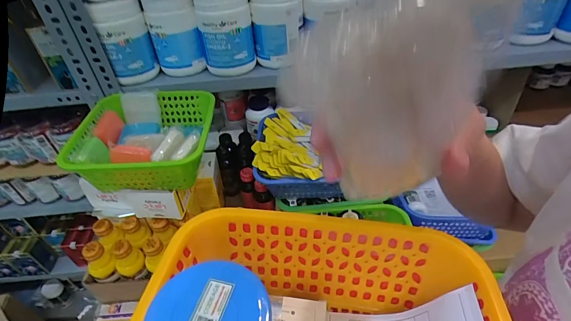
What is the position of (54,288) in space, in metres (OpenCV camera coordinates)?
(-0.898, 0.498, 1.278)

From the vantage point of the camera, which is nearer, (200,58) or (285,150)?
(285,150)

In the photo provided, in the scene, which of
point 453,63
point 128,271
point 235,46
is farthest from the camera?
point 453,63

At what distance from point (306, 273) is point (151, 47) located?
0.571 meters

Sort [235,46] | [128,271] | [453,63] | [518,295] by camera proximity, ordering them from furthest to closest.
[453,63] > [235,46] > [128,271] > [518,295]

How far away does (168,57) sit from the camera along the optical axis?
0.651 m

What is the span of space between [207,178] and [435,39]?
52.4cm

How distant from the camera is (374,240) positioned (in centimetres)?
25.0

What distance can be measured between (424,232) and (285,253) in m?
0.109

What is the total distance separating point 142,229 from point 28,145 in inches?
17.96

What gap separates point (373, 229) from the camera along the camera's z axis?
0.249 metres

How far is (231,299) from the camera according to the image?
0.172 metres

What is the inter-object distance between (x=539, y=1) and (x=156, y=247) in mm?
812

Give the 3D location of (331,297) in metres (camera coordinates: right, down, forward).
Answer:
(0.039, 0.117, 0.281)

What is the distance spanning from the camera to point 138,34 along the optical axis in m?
0.622

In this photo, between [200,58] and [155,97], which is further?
[200,58]

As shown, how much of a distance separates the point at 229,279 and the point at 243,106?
69.6cm

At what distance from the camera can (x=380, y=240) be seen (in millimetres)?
249

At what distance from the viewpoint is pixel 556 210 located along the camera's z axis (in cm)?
24.9

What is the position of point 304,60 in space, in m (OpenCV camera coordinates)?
(0.038, -0.197, 0.651)

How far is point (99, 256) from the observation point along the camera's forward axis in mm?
503

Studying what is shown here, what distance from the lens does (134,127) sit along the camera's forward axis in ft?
1.785

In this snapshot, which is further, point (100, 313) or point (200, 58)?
point (200, 58)
